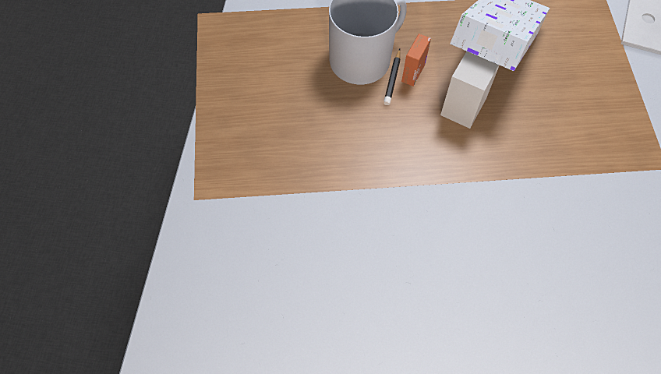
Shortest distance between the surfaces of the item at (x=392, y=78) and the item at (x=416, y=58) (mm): 9 millimeters
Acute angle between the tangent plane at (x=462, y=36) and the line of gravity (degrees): 31 deg
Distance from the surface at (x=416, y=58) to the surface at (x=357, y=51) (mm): 89 millimeters
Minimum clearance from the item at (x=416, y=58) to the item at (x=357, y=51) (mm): 27 millimeters
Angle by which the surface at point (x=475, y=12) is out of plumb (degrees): 59 deg
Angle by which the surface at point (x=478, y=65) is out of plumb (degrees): 90 deg
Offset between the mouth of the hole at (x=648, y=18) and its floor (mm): 4 millimeters
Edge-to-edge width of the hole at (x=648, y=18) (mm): 21 millimeters
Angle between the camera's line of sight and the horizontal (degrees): 63 deg
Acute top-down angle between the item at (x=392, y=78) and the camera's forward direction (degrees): 12 deg
